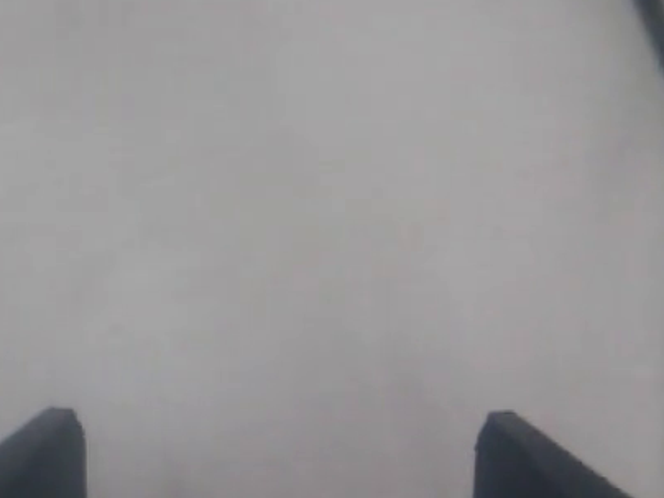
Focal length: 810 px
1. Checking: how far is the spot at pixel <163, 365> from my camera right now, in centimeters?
22.4 cm
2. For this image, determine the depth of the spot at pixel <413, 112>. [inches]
10.1 in
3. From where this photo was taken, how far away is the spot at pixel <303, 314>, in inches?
9.2 in
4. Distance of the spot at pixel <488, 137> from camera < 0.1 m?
No
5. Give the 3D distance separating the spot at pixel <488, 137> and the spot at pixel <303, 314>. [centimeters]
8.2 cm
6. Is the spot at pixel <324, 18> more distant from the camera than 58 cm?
No
